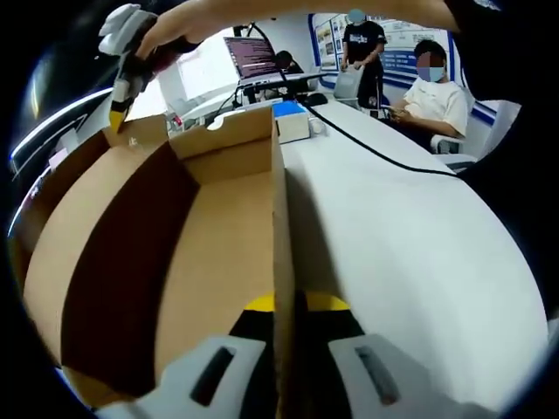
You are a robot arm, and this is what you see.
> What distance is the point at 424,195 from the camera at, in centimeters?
About 17.3 cm.
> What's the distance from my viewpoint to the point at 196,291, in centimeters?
About 13.6 cm.
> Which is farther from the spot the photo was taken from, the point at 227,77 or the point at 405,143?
The point at 227,77.
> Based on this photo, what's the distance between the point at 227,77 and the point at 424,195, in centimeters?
About 467.4 cm.
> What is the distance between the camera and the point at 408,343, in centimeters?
About 8.1 cm.
